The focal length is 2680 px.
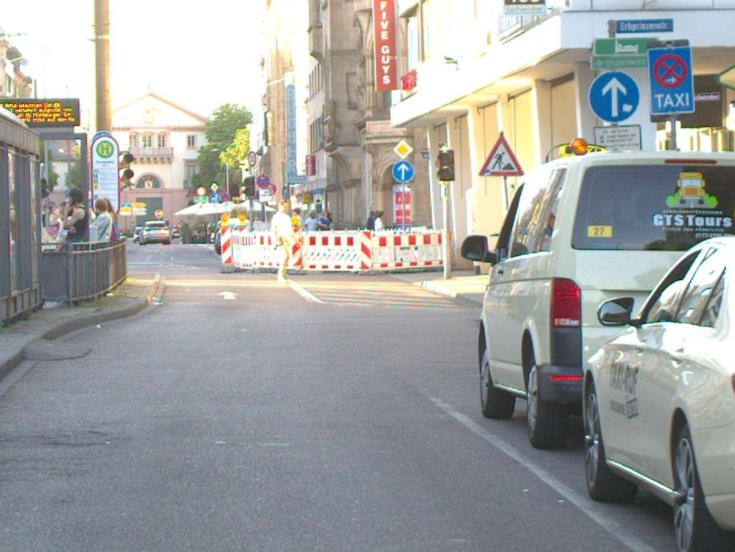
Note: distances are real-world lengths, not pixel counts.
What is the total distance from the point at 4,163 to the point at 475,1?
36100 millimetres

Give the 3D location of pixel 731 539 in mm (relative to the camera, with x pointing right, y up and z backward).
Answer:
(1516, -1090, -11275)

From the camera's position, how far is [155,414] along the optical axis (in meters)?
20.6

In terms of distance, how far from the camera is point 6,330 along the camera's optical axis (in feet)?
103

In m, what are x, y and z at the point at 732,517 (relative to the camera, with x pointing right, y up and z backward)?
(1.52, -1.00, -11.29)

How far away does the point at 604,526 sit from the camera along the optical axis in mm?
13383

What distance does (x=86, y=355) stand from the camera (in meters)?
28.6

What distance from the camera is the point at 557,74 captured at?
5431cm

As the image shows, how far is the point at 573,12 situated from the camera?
4602 cm

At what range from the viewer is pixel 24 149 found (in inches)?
1256

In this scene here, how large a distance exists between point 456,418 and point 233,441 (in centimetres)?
295

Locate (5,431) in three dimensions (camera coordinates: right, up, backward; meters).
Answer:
(-2.58, -1.10, -19.00)

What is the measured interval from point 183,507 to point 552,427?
4366mm

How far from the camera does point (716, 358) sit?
458 inches

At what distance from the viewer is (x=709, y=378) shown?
11715mm
